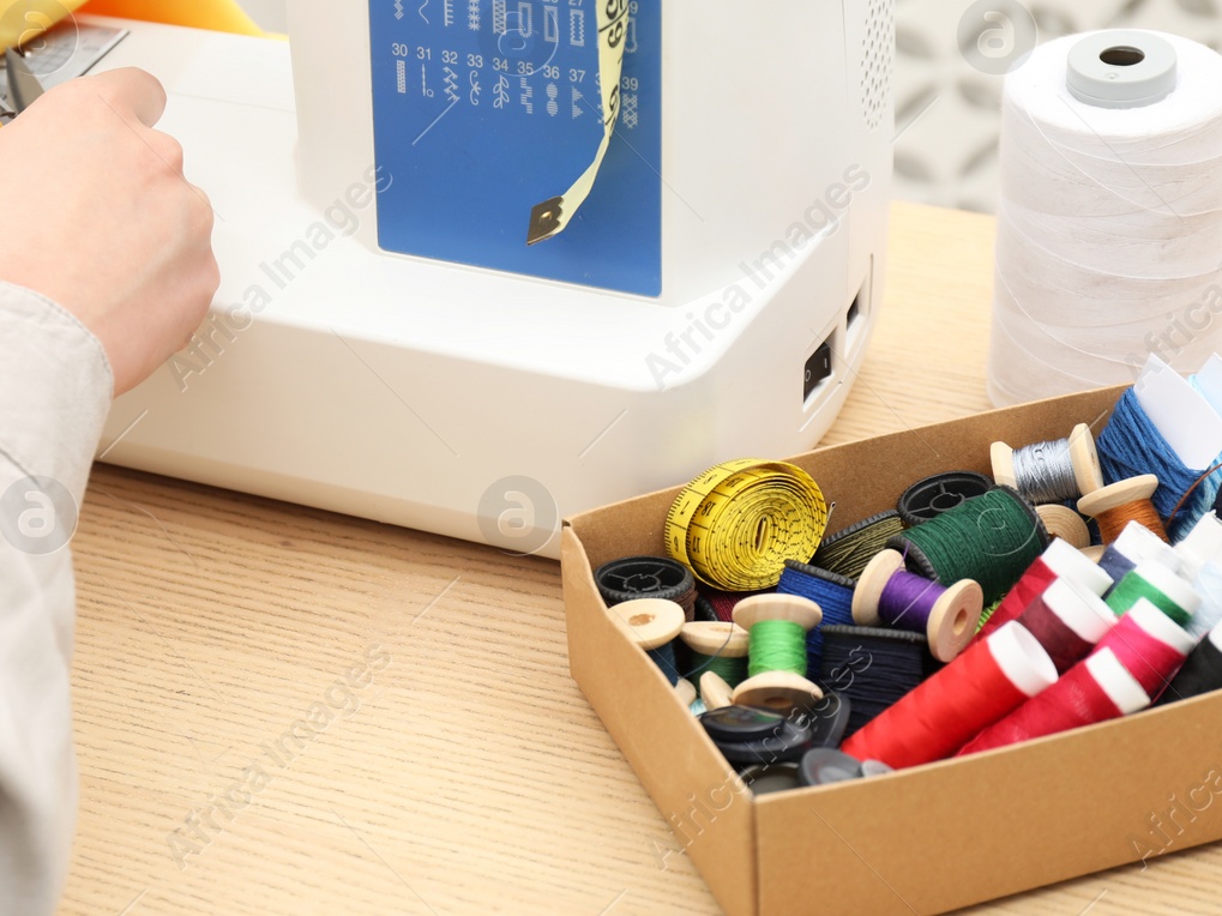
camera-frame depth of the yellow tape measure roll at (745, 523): 93.2 cm
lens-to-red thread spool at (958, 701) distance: 85.7 cm
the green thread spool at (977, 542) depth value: 91.4 cm
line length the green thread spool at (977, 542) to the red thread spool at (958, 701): 7.4 cm
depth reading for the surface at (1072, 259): 100.3 cm
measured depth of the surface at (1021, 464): 95.2 cm
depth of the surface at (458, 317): 100.7 cm
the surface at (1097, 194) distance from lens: 98.4 cm
